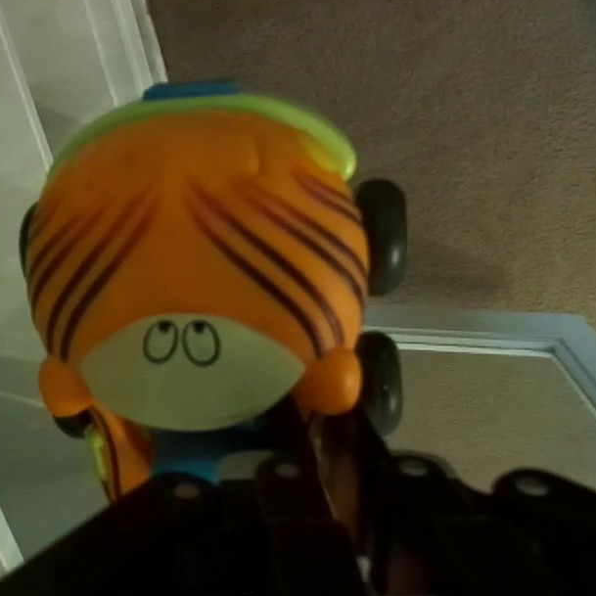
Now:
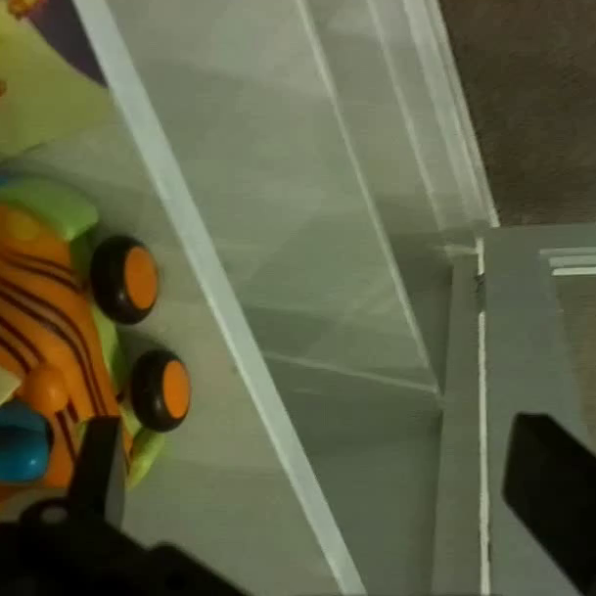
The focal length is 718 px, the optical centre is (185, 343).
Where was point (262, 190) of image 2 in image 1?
[2, 262]
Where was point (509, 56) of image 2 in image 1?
hidden
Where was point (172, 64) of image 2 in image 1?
out of view
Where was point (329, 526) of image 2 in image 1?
[0, 529]
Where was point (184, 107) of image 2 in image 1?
out of view
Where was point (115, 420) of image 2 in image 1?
on the gripper
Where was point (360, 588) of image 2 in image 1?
hidden
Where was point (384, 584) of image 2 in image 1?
hidden
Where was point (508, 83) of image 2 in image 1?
hidden
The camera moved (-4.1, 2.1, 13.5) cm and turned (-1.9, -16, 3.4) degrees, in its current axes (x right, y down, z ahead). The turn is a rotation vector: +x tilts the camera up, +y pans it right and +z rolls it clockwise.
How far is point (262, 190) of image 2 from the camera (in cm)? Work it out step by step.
In image 1: (2, 262)
Lens distortion: small
Without the rotation = (2, 262) rotated by (1.9, 16, -3.4) degrees = (201, 245)
Disparity in x = 201 - 262 = -61 px
Pixels from centre = 201 - 185 = 16 px
Depth = (focal length * move right - pixels from centre * move ahead) / disparity = (718 * (-4.1) - 16 * 13.5) / (-61) = (-2943.8 - 216) / (-61) = -3159.8 / (-61) = 51.8 cm
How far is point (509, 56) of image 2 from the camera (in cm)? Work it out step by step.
In image 1: hidden, so can't triangulate
Depth by eye: about 75.6 cm
